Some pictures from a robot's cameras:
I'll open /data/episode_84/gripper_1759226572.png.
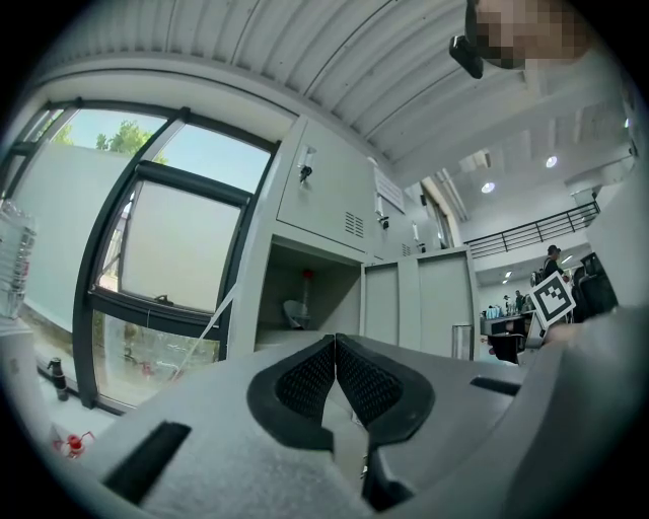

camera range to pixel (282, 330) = 44.6 cm
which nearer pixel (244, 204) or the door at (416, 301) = The door at (416, 301)
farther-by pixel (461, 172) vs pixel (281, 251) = 310.2 cm
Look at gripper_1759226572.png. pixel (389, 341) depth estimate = 31.6 cm
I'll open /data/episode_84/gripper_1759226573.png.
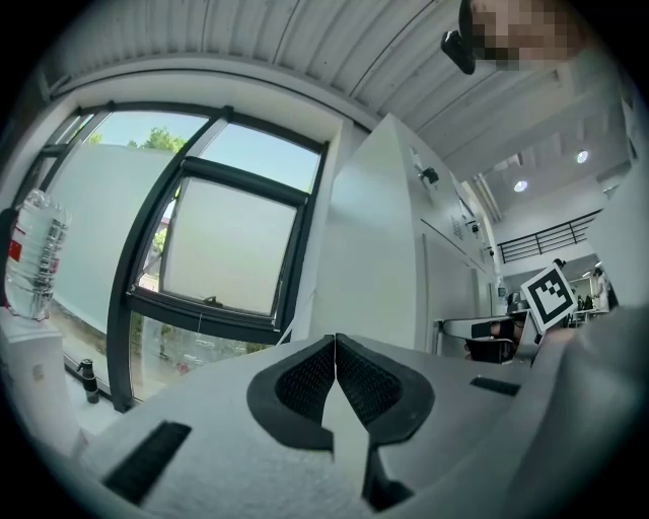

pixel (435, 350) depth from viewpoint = 19.9 cm
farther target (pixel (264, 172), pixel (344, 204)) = Pixel (264, 172)
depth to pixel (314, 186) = 98.2 cm
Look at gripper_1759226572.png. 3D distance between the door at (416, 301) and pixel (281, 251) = 36.0 cm
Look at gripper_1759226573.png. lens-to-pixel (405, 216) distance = 25.5 cm
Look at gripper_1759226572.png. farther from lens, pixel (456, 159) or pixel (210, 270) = Pixel (456, 159)
